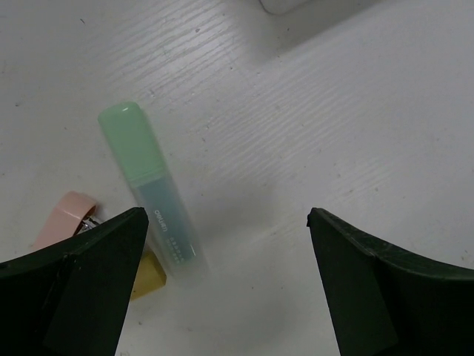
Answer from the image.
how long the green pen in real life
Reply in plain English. That's around 4.2 inches.
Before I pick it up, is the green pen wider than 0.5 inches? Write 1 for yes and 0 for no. 1
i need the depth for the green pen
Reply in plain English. Roughly 6.7 inches.
